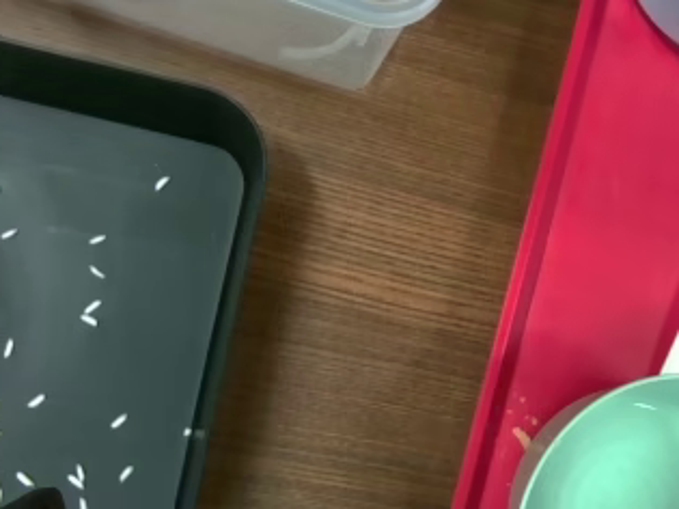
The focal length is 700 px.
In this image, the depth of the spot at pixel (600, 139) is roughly 0.29 meters.
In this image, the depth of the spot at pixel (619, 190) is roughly 0.29 meters.
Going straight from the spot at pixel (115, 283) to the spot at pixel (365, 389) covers 0.10 meters.
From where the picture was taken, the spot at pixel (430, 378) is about 0.28 meters away.
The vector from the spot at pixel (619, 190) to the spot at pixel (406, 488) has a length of 0.15 meters.
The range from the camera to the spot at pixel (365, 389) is 0.28 meters.
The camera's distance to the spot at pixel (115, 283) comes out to 0.27 meters.
